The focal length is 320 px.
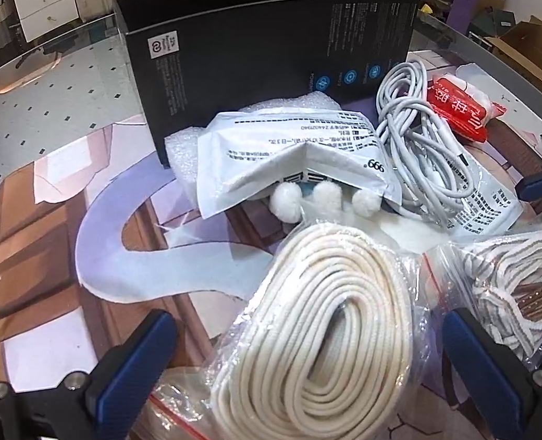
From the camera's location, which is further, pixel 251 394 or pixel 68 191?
pixel 68 191

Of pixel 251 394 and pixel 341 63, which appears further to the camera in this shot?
pixel 341 63

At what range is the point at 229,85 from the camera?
5.81 inches

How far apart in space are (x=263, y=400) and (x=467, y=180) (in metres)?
0.125

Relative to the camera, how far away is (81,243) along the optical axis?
0.458 ft

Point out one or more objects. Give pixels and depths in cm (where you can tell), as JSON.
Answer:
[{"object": "black box", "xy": [272, 44], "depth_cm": 14.2}, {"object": "glass table", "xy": [53, 91]}]

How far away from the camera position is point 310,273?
0.098m

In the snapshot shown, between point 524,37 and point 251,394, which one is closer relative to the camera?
point 251,394

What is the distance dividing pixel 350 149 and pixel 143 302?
0.346 feet

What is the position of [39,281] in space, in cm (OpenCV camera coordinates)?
(-11.7, 3.0, 12.7)

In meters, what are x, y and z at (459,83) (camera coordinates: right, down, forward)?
(0.135, -0.102, 0.189)

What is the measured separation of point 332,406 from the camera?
8.6 cm

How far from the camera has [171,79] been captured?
0.427ft

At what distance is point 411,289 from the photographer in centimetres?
9.9

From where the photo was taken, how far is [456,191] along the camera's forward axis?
0.409 feet

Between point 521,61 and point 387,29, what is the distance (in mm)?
1142

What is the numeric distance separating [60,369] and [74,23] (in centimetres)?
195.2

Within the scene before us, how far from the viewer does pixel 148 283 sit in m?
0.129
